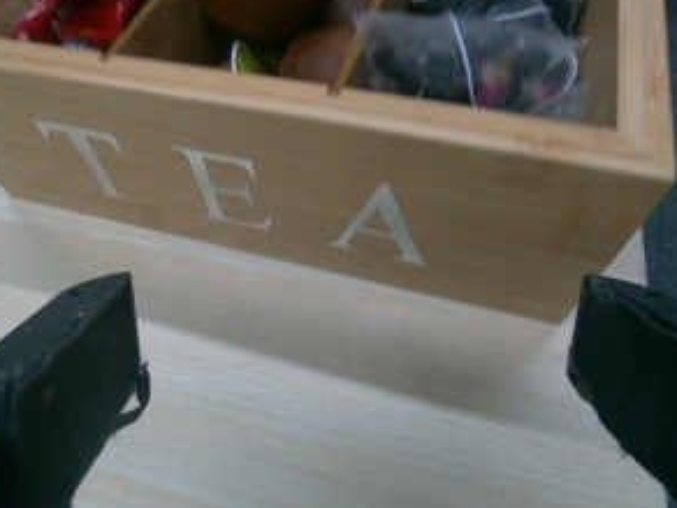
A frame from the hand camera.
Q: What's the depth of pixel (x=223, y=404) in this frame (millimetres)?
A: Estimated at 163 mm.
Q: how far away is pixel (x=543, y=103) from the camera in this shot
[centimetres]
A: Estimated at 16.0 cm.
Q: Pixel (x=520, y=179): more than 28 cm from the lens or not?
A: no
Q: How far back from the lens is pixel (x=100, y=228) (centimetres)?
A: Depth: 20.4 cm.
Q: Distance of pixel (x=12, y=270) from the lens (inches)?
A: It's 7.6 in away.
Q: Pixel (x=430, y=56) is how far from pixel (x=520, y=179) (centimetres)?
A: Roughly 4.6 cm in a straight line.
